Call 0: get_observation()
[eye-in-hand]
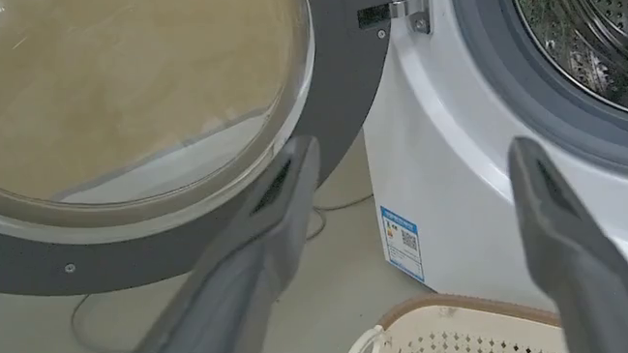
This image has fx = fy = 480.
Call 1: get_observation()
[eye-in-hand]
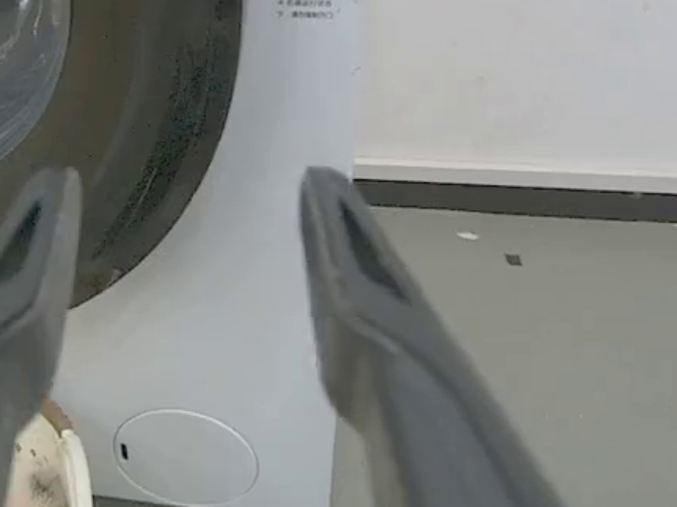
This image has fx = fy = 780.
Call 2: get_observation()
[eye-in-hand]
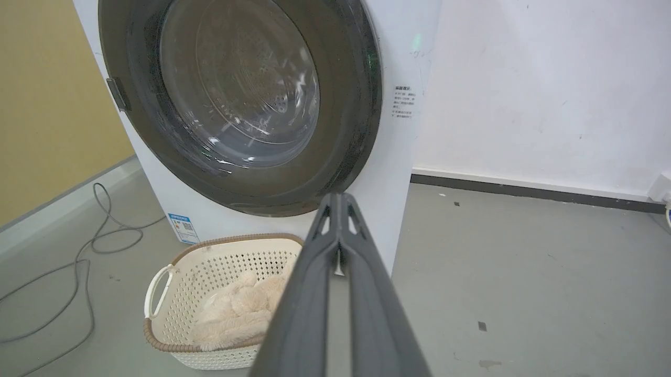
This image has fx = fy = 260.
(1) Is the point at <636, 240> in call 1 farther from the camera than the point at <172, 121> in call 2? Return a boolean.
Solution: true
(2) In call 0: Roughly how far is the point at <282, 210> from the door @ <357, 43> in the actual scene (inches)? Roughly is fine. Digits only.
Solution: 15
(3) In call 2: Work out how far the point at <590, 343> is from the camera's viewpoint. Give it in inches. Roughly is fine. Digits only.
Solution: 21
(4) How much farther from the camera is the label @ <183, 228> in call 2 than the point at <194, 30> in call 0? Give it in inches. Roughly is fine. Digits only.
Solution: 14
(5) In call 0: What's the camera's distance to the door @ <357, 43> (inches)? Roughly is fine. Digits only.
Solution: 17
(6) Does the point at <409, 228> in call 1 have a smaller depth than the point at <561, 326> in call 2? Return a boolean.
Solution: false
